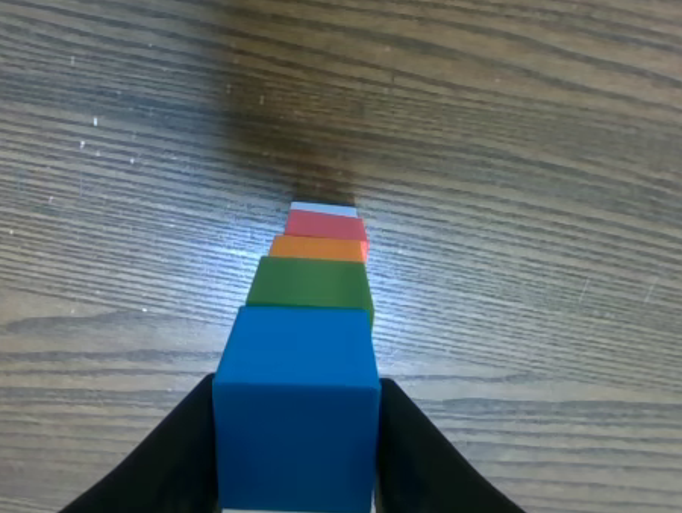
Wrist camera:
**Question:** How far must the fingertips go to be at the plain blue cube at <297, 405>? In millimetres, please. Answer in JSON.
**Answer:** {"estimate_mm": 24}

